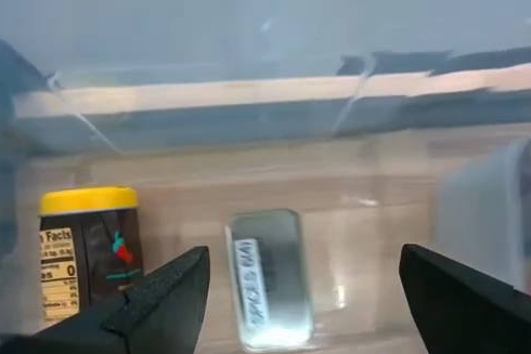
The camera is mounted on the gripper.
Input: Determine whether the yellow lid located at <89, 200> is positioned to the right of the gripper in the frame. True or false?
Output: False.
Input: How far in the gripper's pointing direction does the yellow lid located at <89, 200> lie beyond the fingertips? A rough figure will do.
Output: ~7 centimetres.
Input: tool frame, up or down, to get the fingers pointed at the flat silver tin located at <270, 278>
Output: Down.
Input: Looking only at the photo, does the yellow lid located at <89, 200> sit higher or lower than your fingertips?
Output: Higher.
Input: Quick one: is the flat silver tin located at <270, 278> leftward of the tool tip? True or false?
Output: True.
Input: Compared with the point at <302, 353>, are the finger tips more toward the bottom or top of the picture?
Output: Top.
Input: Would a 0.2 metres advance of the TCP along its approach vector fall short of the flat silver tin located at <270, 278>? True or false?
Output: False.
